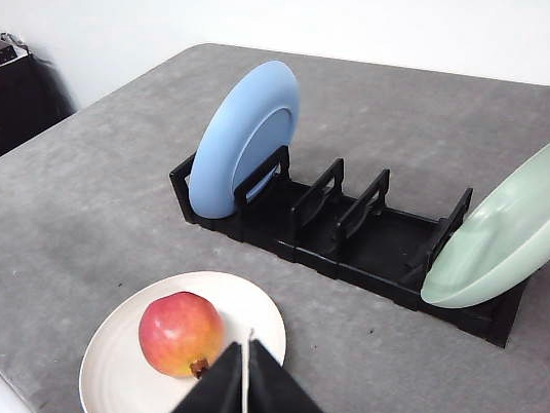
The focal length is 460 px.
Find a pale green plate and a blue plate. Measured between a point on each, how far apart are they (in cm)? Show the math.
Pale green plate: pixel (523, 208), depth ~ 43.6 cm
Blue plate: pixel (253, 122), depth ~ 48.1 cm
Difference in the image plane ~ 26.7 cm
Depth difference = 48.1 - 43.6 = 4.5 cm
Distance = sqrt(difference in the image plane**2 + depth difference**2) = sqrt(26.7**2 + 4.5**2) = 27.1 cm
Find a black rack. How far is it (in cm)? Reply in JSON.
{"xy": [361, 241], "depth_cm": 52.9}
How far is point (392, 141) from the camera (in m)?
0.671
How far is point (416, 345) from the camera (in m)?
0.431
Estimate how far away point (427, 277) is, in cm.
44.8
